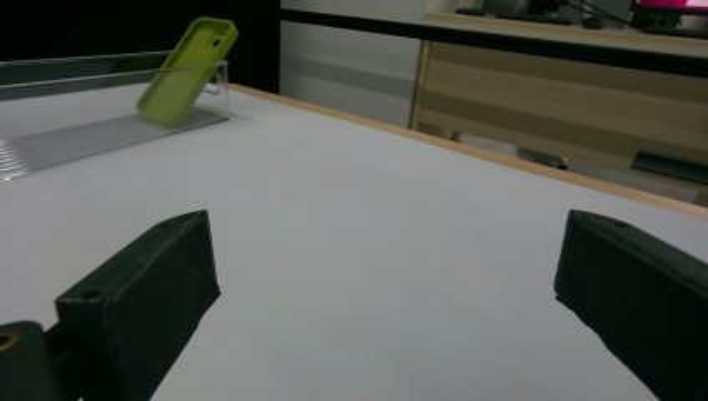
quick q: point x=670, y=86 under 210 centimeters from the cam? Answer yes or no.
Yes
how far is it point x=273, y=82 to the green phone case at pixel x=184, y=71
I get 1283 millimeters.
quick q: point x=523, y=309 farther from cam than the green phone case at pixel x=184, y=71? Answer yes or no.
No
